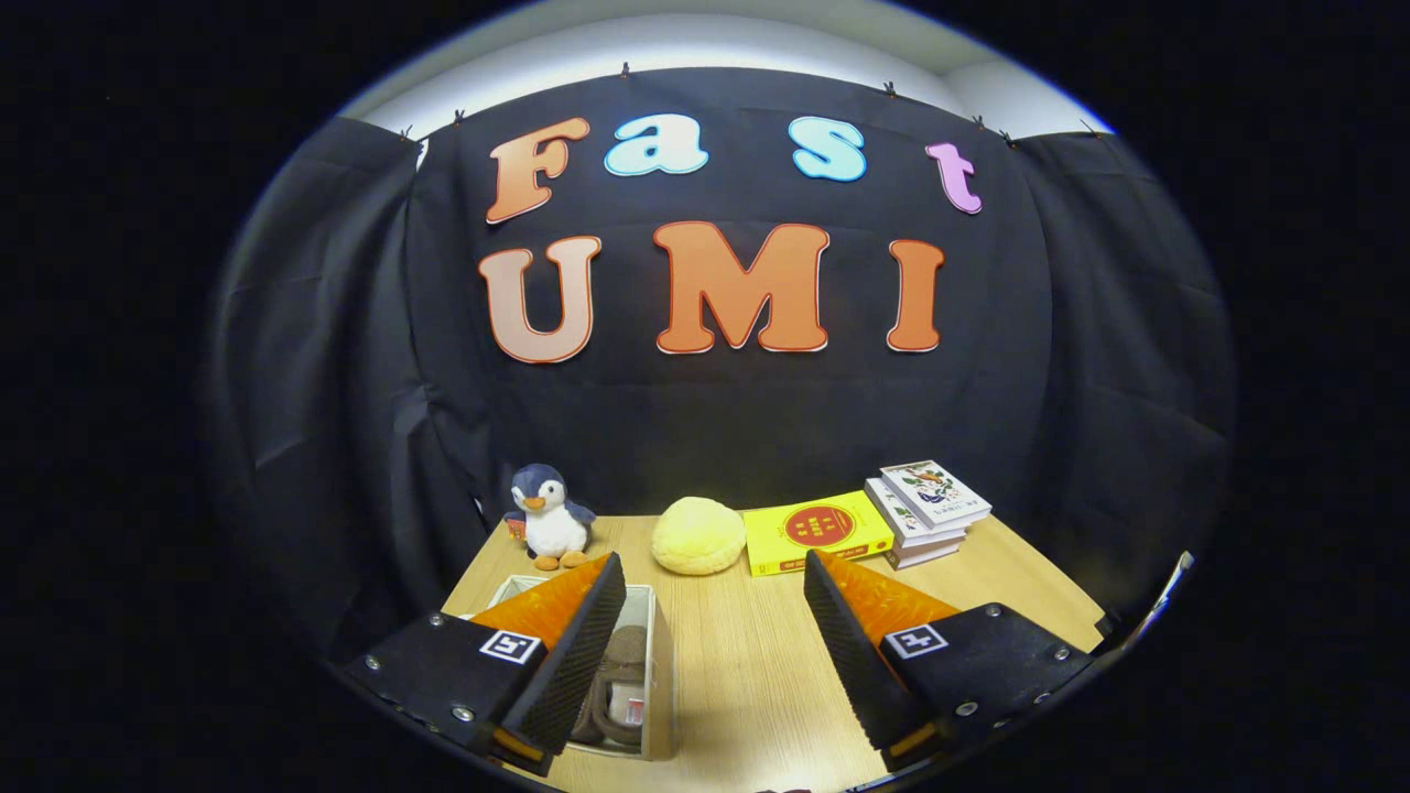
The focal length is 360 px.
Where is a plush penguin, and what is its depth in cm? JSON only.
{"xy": [555, 519], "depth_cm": 58.1}
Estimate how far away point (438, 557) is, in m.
0.696
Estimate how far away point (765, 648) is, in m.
0.417
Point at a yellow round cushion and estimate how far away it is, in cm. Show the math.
Position in the image: (697, 535)
Edge pixels: (652, 535), (745, 535)
Span in the image = 745 - 652 = 93 px
Physical span ~ 15.9 cm
Depth = focal length * physical span / span in the image = 360 * 15.9 / 93 = 61.5 cm
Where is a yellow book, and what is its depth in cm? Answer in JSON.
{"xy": [834, 524], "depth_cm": 63.3}
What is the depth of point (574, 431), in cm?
82.8
